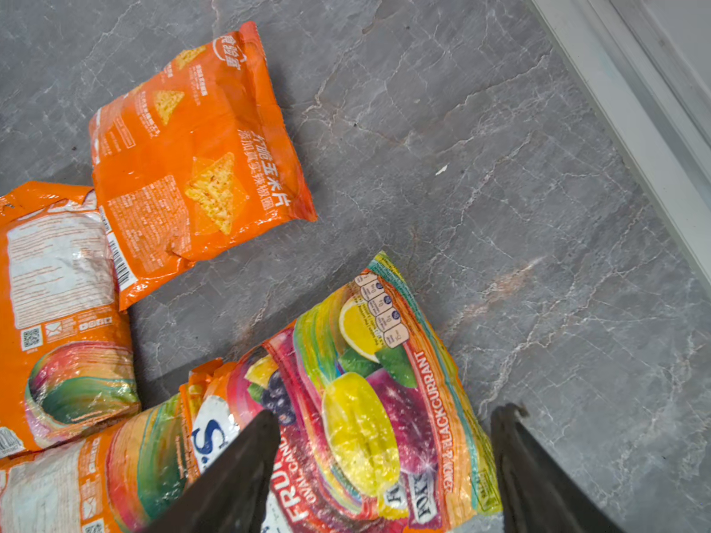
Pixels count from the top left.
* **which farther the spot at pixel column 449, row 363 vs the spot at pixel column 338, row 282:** the spot at pixel column 338, row 282
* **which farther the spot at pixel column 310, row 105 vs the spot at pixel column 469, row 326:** the spot at pixel column 310, row 105
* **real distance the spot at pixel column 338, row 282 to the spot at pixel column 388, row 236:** 0.04 m
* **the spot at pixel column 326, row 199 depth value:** 0.19 m
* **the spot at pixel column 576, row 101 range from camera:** 0.17 m
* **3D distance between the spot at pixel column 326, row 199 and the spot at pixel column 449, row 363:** 0.12 m
